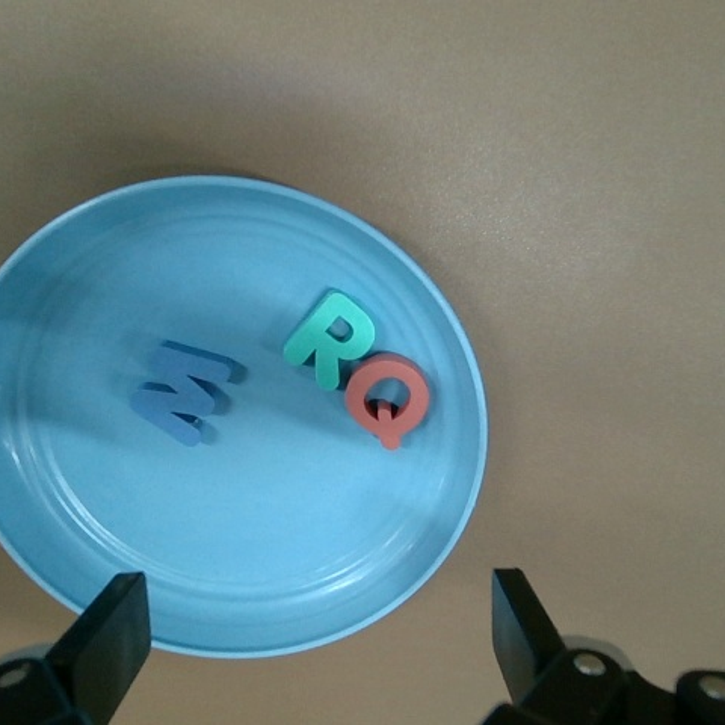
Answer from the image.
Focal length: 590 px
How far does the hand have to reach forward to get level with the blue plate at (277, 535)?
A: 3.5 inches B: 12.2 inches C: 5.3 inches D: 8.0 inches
A
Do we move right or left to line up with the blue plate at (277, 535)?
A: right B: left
B
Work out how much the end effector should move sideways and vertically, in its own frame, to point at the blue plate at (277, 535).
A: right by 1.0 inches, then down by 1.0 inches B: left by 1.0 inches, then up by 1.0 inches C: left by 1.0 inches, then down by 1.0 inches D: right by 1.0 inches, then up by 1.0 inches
C
